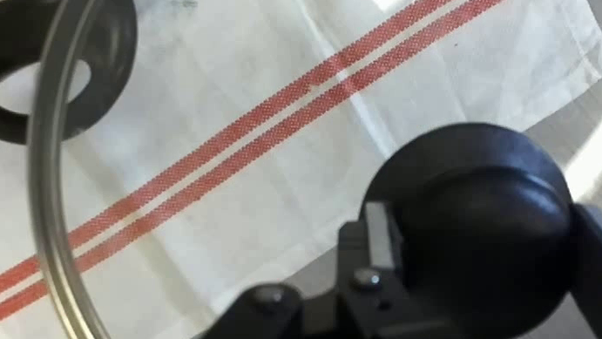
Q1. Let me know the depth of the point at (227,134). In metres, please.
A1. It's roughly 0.371 metres from the lens.

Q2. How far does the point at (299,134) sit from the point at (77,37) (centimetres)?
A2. Looks like 18.2 centimetres.

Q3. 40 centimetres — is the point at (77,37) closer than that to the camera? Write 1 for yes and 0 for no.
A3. 1

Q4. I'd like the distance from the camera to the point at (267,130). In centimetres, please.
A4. Depth: 36.8 centimetres.

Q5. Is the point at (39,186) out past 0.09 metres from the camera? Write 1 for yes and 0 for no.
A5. 1

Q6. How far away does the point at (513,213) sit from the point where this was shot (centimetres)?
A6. Its depth is about 14.7 centimetres.

